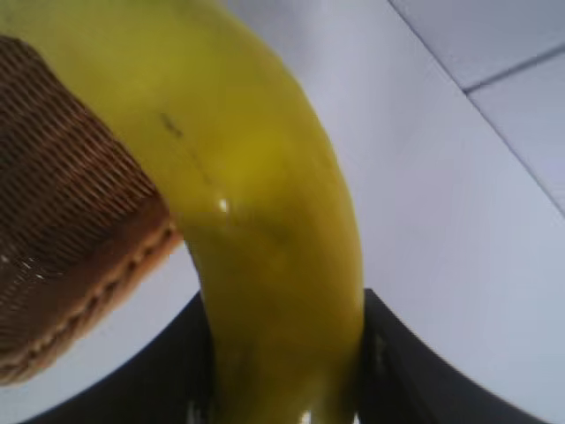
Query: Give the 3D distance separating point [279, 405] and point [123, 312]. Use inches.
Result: about 9.1 in
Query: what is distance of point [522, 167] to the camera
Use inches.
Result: about 13.9 in
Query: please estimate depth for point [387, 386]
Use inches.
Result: about 3.3 in
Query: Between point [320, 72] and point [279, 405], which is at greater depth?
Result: point [320, 72]
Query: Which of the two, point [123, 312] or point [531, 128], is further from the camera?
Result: point [531, 128]
